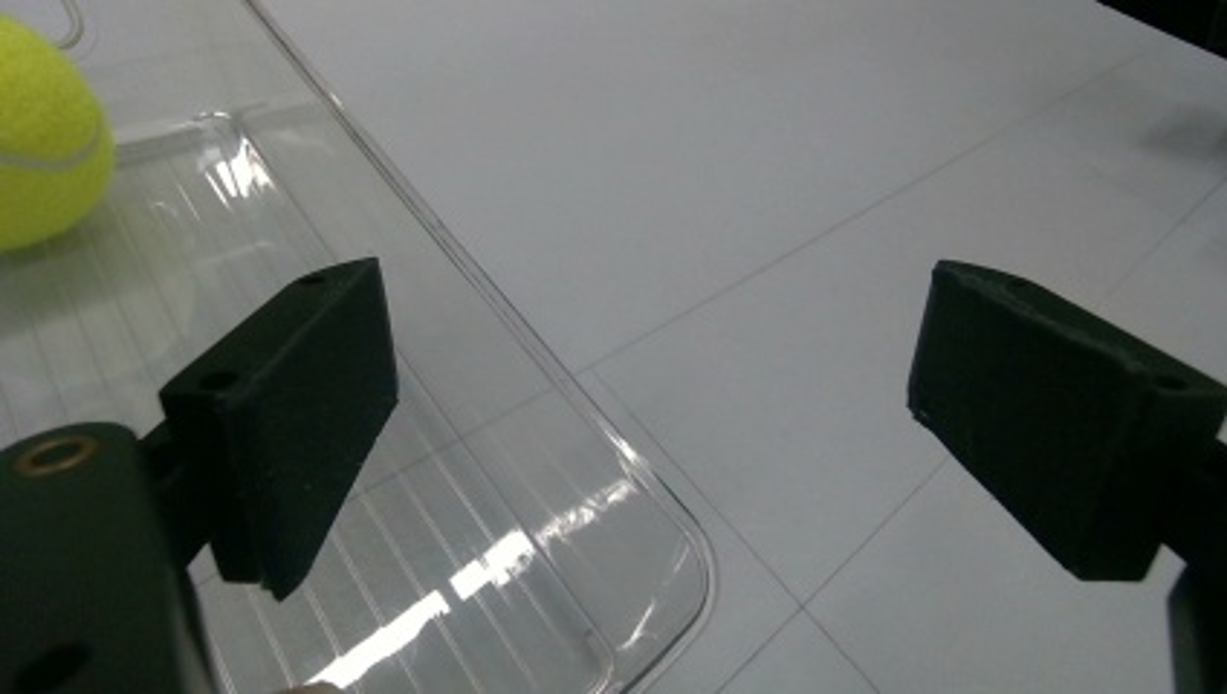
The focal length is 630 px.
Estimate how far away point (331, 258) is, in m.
0.209
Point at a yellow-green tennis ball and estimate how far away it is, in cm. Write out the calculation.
Location: (44, 137)
Opposite edges: (57, 50), (57, 235)
Span in the image = 235 − 50 = 185 px
Real span ≈ 5.1 cm
Distance = focal length × real span / span in the image = 630 × 5.1 / 185 = 17.4 cm
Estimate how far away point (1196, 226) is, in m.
0.313
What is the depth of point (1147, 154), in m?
0.353
